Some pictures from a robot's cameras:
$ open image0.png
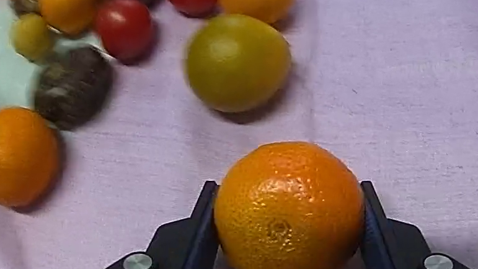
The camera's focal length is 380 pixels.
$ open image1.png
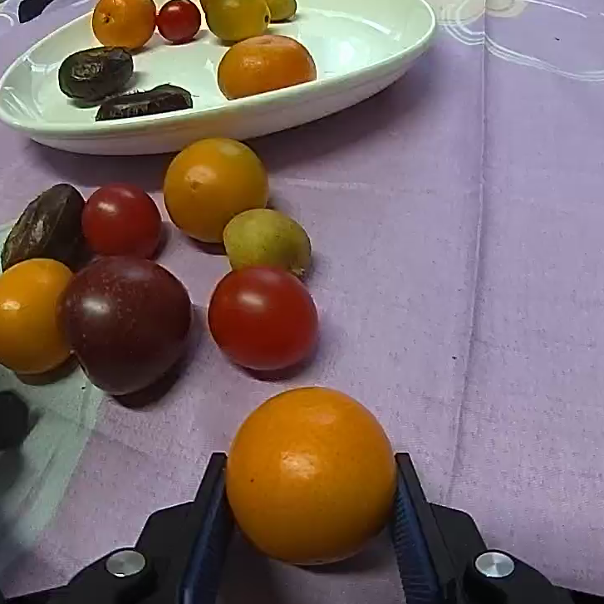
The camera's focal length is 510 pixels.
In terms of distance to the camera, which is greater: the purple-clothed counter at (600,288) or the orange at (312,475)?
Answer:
purple-clothed counter
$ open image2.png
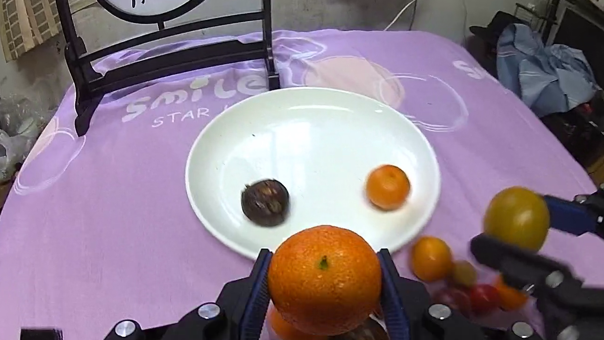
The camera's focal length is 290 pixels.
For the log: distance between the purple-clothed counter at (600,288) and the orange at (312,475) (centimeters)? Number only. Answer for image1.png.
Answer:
12.2
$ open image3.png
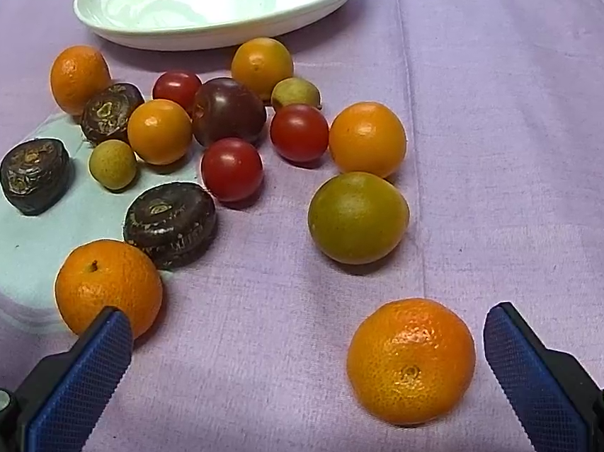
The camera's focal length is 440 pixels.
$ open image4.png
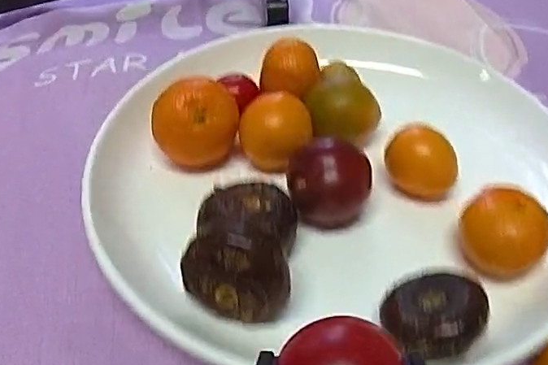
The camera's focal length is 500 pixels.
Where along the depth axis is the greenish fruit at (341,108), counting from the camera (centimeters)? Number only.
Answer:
25.4
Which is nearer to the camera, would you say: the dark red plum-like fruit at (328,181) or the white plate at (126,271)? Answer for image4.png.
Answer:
white plate
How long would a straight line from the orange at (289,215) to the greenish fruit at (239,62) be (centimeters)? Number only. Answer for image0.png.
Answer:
6.1
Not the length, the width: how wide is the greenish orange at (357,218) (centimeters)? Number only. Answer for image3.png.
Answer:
3.9
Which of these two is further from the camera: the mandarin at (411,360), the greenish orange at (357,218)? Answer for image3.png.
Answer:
greenish orange
